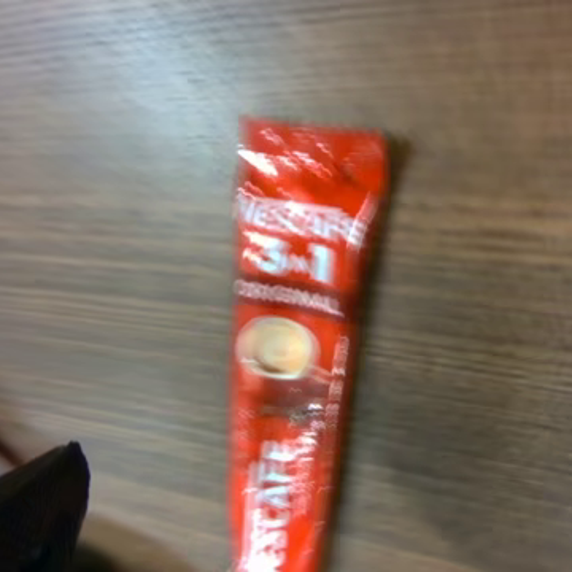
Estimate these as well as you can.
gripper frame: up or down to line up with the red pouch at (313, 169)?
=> up
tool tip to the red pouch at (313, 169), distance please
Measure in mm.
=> 64 mm
